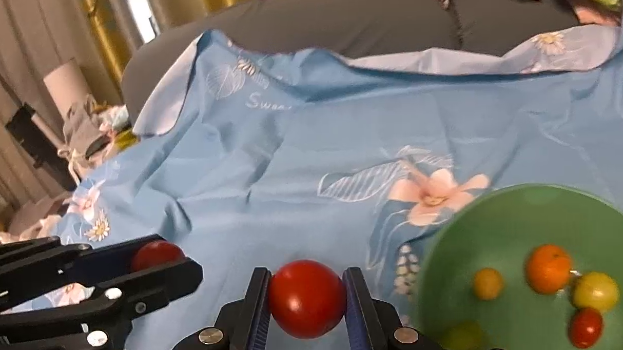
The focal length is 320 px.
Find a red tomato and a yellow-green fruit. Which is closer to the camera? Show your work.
Red tomato: at (307, 295), depth ≈ 10.2 cm
Yellow-green fruit: at (464, 337), depth ≈ 18.0 cm
Comparison: 10.2 < 18.0
Answer: red tomato
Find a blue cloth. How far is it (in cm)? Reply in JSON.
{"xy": [273, 161], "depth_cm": 42.8}
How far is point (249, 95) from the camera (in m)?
0.586
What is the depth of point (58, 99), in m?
0.887
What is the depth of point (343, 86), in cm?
54.1
